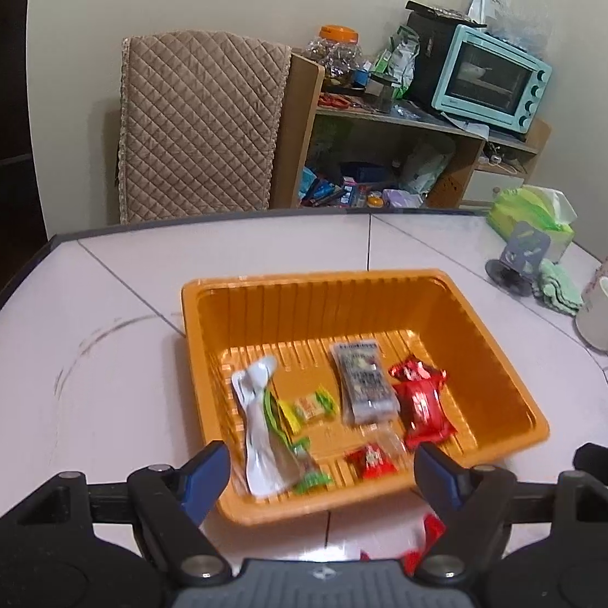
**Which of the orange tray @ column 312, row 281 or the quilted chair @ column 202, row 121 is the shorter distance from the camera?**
The orange tray is the nearer one.

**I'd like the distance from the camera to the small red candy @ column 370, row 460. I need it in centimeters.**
Approximately 31.1 centimeters.

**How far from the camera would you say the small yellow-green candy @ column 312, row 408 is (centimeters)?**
Its depth is about 34.5 centimeters.

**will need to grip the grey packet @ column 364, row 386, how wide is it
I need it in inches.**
I'd say 1.7 inches.

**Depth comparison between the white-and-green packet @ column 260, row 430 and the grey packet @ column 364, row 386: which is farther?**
It's the grey packet.

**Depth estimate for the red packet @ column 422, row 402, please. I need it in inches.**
I'd estimate 13.9 inches.

